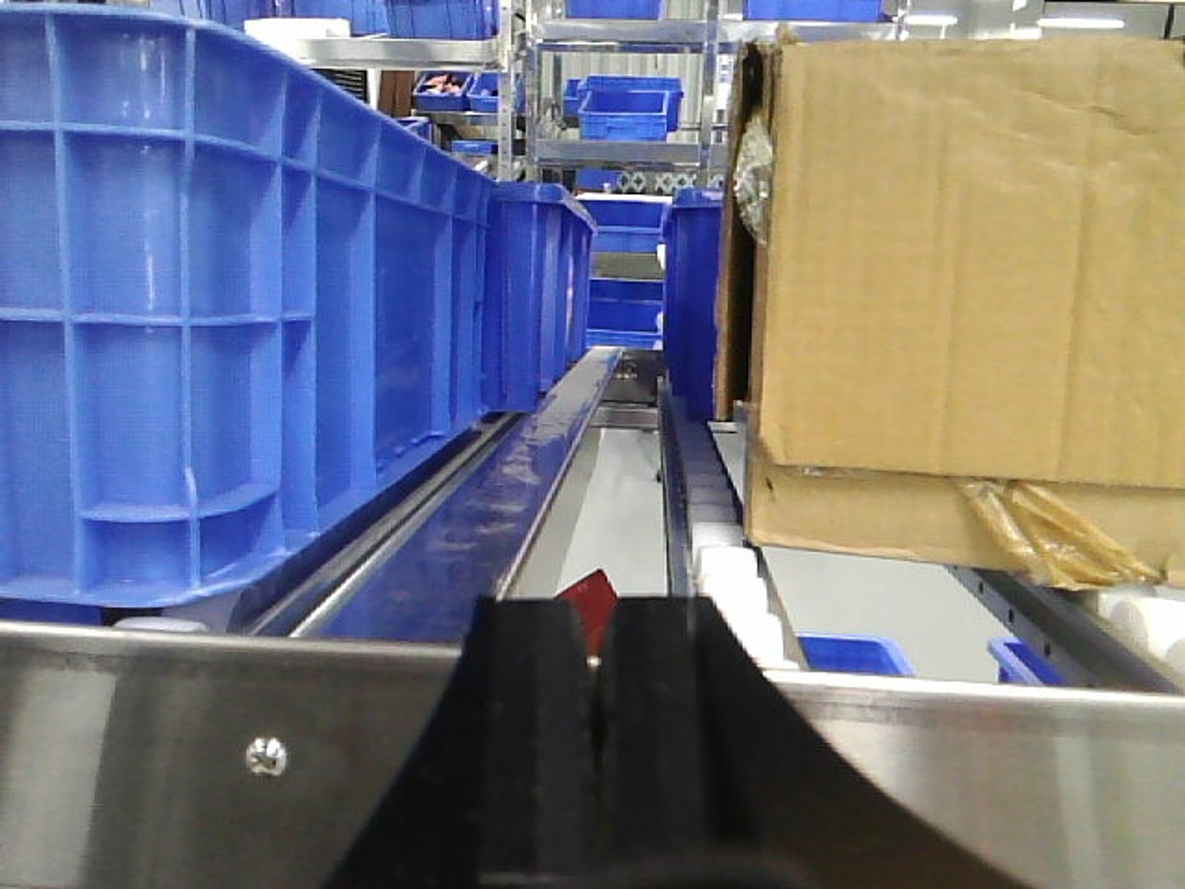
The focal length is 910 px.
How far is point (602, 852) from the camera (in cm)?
7.2
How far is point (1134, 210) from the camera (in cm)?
32.1
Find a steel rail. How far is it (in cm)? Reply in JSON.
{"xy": [187, 743], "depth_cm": 19.4}
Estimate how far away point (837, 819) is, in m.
0.071
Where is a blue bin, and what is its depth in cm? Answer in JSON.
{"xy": [187, 278], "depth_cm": 25.8}
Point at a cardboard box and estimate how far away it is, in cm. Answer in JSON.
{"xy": [963, 260], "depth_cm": 33.5}
